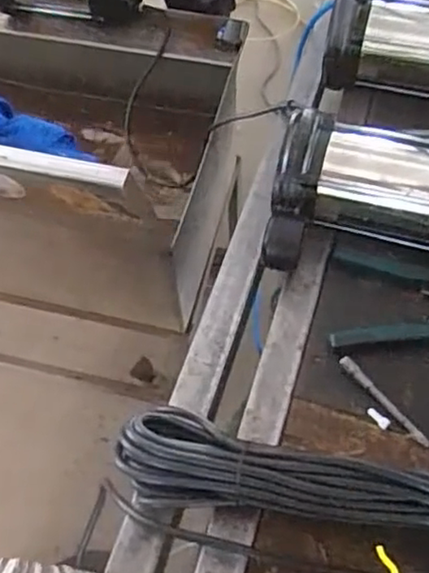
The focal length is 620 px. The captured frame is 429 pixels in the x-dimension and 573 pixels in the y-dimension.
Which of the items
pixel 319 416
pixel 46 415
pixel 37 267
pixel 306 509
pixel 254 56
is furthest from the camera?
pixel 254 56

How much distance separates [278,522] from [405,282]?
0.258 meters

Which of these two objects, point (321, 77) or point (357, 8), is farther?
point (321, 77)

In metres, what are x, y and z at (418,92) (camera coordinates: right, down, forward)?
(0.248, -0.236, 0.744)

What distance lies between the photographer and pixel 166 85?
1.049m

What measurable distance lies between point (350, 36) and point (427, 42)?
89 millimetres

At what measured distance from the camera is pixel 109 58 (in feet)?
3.410

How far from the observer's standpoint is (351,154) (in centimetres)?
60.2

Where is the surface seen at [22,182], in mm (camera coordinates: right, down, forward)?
(-215, -117, 696)

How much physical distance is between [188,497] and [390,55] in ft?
1.763

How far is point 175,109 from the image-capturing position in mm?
1070

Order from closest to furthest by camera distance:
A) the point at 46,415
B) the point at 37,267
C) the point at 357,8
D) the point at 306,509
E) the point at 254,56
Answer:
the point at 306,509 < the point at 357,8 < the point at 37,267 < the point at 46,415 < the point at 254,56

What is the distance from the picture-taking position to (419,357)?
1.885 ft

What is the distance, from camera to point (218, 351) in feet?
1.914

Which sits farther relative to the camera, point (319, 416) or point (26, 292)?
point (26, 292)

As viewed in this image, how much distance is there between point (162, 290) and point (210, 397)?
341mm

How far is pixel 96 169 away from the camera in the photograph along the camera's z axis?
565 mm

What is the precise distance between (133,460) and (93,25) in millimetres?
782

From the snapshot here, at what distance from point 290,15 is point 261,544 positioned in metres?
1.928

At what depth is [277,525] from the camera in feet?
1.623

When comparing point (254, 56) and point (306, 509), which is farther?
point (254, 56)

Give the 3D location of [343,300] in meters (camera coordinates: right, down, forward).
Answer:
(0.124, 0.013, 0.598)

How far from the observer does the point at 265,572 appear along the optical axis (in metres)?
0.485
